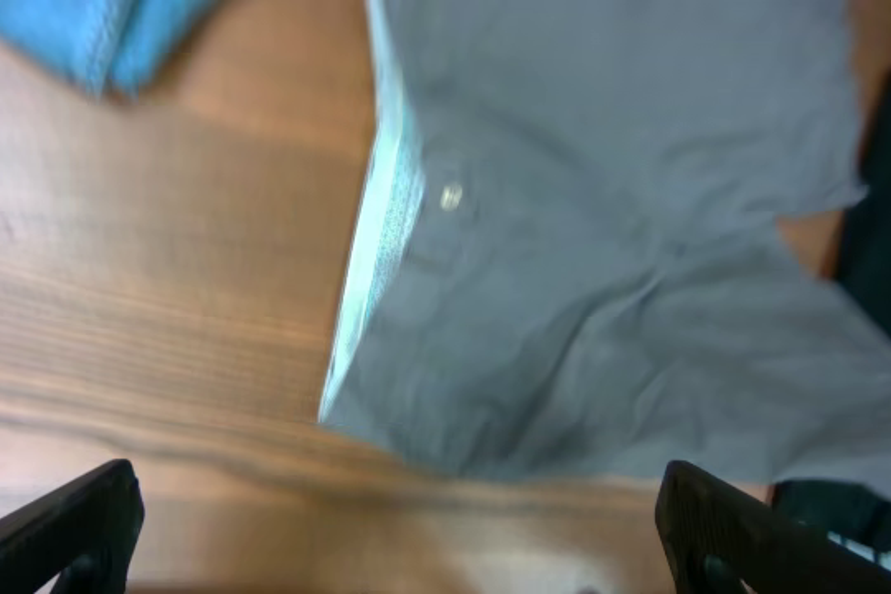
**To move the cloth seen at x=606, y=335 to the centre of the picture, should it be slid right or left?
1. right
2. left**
2

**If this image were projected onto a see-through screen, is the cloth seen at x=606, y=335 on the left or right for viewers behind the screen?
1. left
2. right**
1

